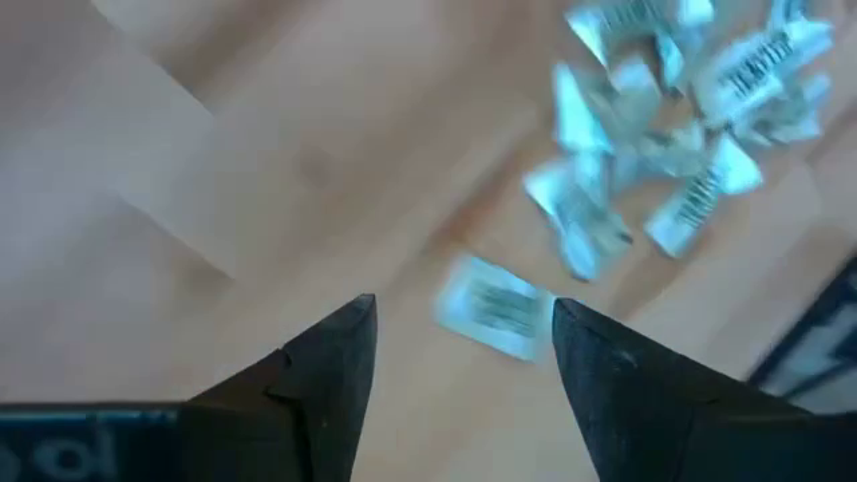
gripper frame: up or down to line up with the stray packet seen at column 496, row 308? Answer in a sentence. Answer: For pointing at the stray packet seen at column 496, row 308, the required vertical shift in the gripper frame is down.
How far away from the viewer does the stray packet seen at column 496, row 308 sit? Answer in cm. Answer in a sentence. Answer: The estimated depth of the stray packet seen at column 496, row 308 from the camera is 19.9 centimeters.
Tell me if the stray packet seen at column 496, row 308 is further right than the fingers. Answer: yes
